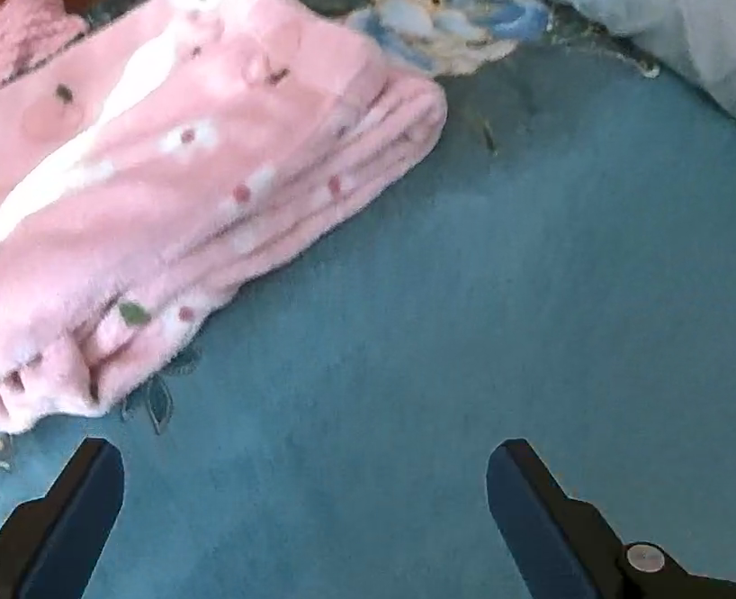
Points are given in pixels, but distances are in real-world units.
1. Now find how far point (x=297, y=12) is from point (x=574, y=447).
around 26.5cm
2. Okay, point (x=562, y=573) versus point (x=184, y=238): which one's closer to the camera?
point (x=562, y=573)
3. Of point (x=33, y=570) and point (x=524, y=144), which has the smaller depth?
point (x=33, y=570)
4. What distance separates point (x=297, y=12) from the camera?
around 28.1cm
5. Tell me the distance from the viewpoint to point (x=574, y=447).
around 21.5cm
